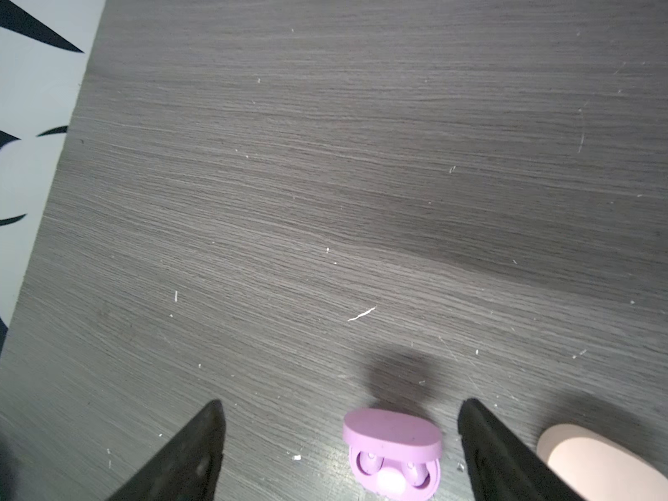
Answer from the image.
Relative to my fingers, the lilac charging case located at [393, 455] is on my right.
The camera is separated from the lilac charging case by 15 centimetres.
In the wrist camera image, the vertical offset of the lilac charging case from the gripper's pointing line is 7 centimetres down.
